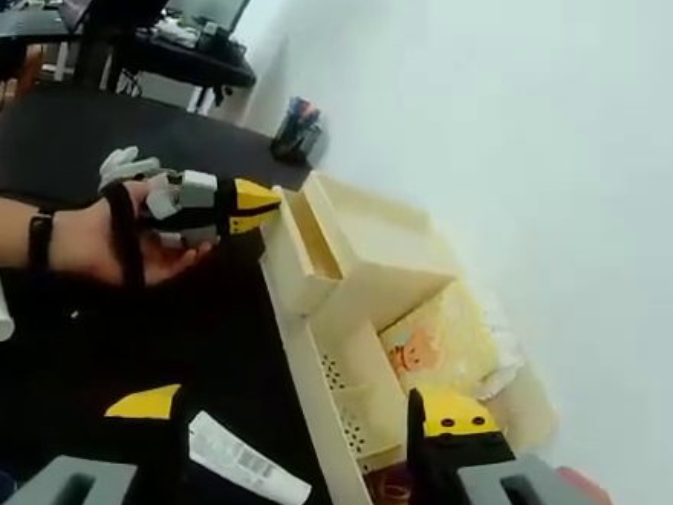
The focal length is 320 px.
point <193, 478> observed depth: 7.5 in.
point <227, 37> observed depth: 44.4 in.
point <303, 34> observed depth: 37.0 in.
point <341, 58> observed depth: 28.8 in.
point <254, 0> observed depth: 65.8 in.
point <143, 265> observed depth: 10.3 in.
